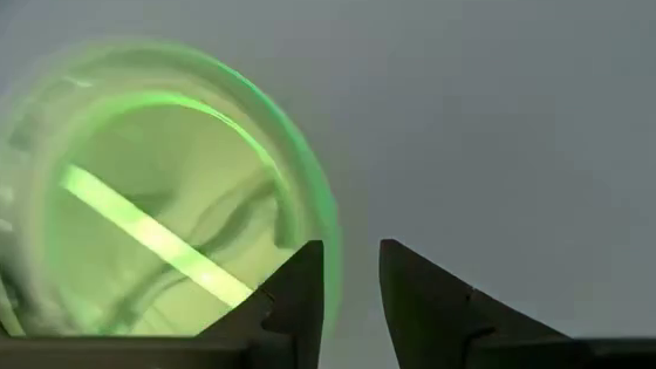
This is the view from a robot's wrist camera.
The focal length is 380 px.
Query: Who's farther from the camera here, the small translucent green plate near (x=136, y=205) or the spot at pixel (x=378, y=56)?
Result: The small translucent green plate near (x=136, y=205) is the more distant one.
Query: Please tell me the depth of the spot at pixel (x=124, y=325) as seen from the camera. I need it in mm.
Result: Roughly 146 mm from the viewpoint.
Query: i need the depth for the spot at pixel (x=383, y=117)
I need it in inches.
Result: 4.7 in, roughly.
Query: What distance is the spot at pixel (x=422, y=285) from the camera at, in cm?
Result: The depth is 7.7 cm.
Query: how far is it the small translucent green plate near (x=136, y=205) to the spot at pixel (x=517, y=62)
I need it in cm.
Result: Just about 14.0 cm.
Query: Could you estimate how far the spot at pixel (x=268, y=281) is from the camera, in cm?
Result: Somewhere near 7.6 cm.
